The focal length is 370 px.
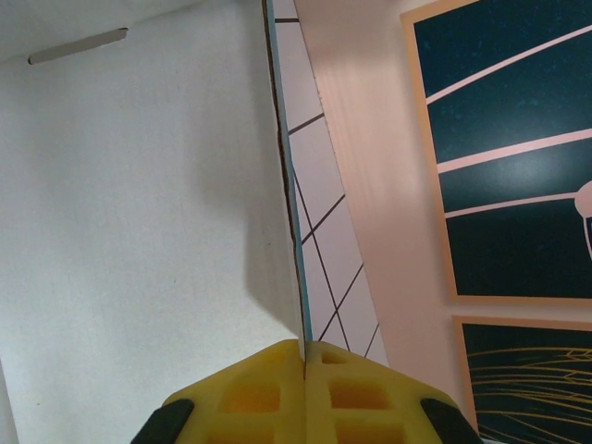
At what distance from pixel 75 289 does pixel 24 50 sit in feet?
0.267

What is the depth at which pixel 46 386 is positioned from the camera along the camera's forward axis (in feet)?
0.428

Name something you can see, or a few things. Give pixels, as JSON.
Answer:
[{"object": "thin card wall", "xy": [288, 185]}, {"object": "white panel", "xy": [140, 232]}]

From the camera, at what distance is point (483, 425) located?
0.520 metres

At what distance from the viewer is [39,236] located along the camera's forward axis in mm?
125

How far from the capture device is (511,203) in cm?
37.1

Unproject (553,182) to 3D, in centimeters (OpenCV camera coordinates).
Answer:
(24.7, -4.1, 34.6)

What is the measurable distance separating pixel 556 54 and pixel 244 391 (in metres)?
0.371

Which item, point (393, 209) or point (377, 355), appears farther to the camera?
point (377, 355)

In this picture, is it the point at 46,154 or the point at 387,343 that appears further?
the point at 387,343

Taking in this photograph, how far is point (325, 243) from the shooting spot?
39.7 centimetres

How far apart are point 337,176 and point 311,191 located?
6.8 cm

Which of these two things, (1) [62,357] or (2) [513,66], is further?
(2) [513,66]

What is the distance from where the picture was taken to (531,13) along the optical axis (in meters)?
0.300

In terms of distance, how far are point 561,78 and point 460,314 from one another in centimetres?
27.9

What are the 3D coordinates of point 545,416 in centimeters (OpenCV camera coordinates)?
(32.2, 24.6, 46.6)

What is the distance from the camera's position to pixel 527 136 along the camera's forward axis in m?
0.339

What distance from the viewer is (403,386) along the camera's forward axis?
0.066 m
